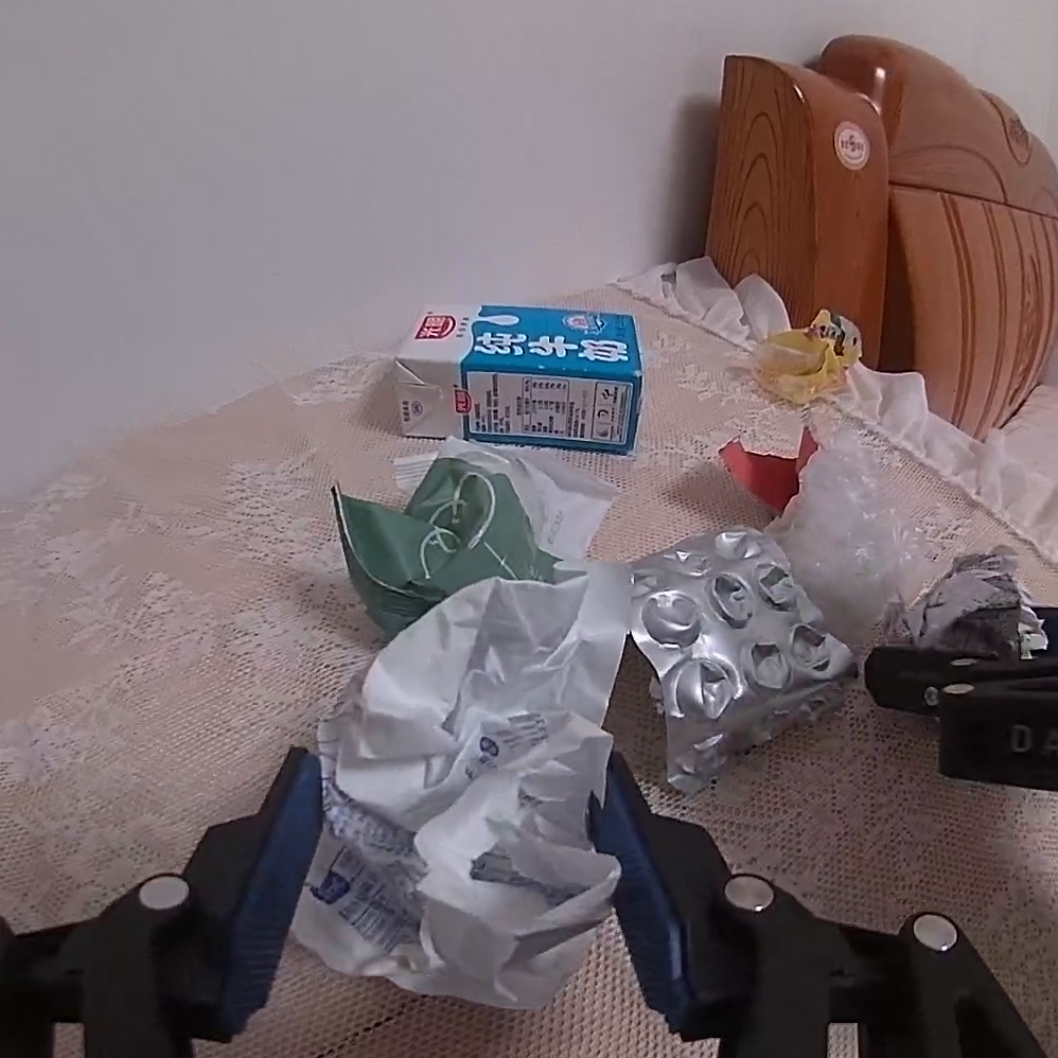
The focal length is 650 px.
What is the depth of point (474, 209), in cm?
32.8
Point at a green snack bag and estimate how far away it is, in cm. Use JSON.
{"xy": [461, 530], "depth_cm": 19.0}
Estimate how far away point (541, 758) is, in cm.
12.1
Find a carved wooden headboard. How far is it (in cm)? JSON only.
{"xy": [885, 190], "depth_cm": 34.2}
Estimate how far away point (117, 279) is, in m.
0.250
